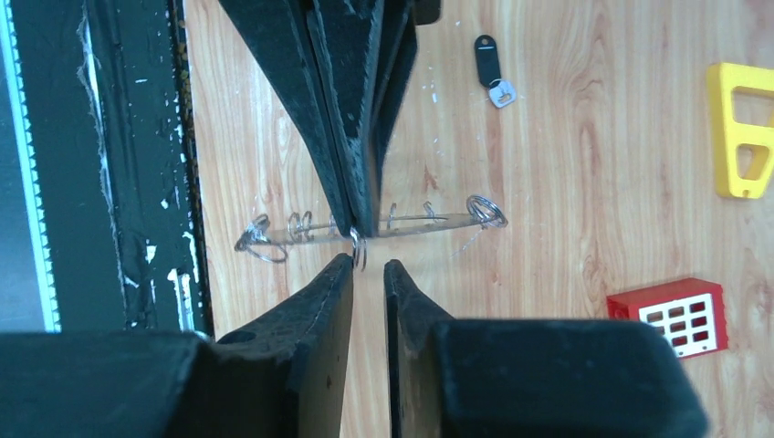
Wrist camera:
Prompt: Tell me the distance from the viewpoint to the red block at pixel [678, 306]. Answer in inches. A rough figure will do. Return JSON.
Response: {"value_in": 14}

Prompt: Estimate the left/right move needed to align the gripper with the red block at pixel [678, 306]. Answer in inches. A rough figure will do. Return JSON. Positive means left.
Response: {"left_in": -11}

